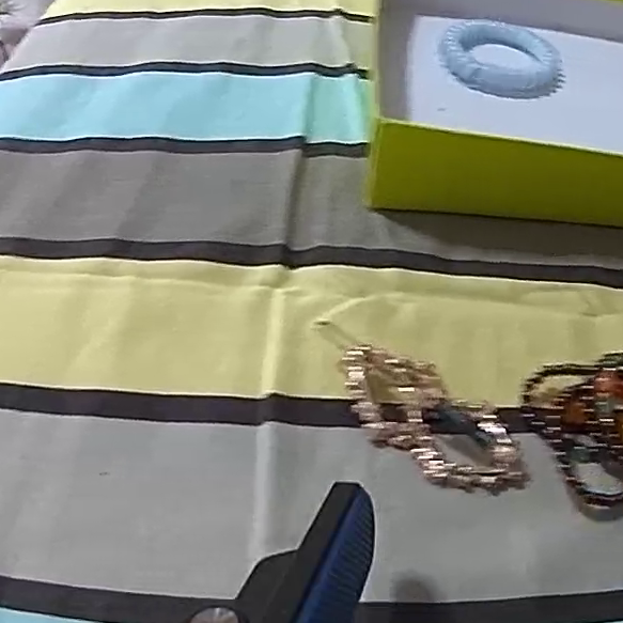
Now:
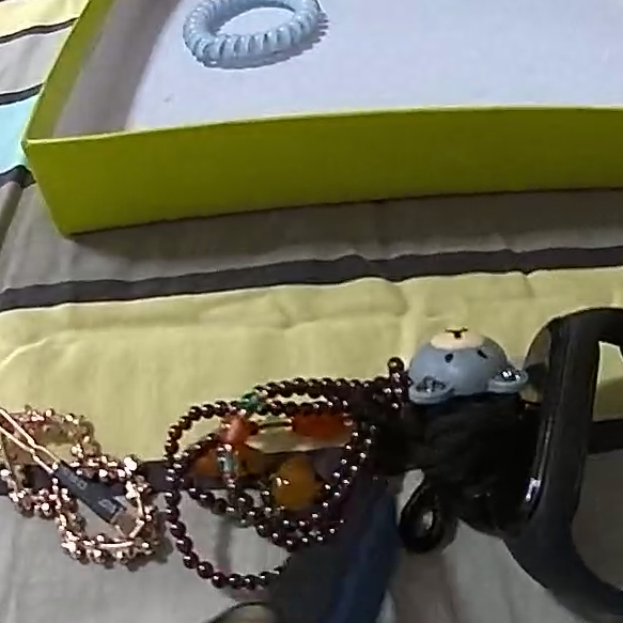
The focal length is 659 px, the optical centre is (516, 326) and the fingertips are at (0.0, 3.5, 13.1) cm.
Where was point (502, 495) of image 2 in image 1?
out of view
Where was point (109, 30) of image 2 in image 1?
[387, 33]
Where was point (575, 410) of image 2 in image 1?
out of view
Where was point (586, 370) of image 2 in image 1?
out of view
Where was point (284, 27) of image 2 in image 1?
[534, 68]
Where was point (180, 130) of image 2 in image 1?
[496, 139]
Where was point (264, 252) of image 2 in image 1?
[561, 255]
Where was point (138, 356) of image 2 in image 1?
[474, 322]
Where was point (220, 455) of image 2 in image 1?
[590, 403]
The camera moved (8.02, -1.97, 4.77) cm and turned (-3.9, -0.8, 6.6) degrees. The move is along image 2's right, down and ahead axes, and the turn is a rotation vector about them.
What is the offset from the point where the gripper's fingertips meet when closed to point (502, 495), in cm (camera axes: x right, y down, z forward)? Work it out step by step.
Same point in image 1: out of view, so can't triangulate
Depth ≈ 12.3 cm
Right of the camera = (x - centre x) · depth / focal length = (502 - 516) · 12.3 / 659 = -0.3 cm
Down from the camera = (y - centre y) · depth / focal length = (495 - 326) · 12.3 / 659 = 3.2 cm
From the fingertips = (right, down, depth) - fingertips = (-0.3, 3.2, 12.3) - (0.0, 3.5, 13.1) = (-0.3, -0.3, -0.8) cm
Between the fingers? yes
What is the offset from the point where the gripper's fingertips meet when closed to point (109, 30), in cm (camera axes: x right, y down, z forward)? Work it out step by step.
Same point in image 1: (387, 33)
Lens distortion: too large to triangulate
Depth ≈ 18.5 cm
Right of the camera ≈ -14.5 cm
Down from the camera ≈ -10.6 cm
From the fingertips = (right, down, depth) - fingertips = (-14.5, -10.6, 18.5) - (0.0, 3.5, 13.1) = (-14.5, -14.1, 5.4) cm
Between the fingers? no
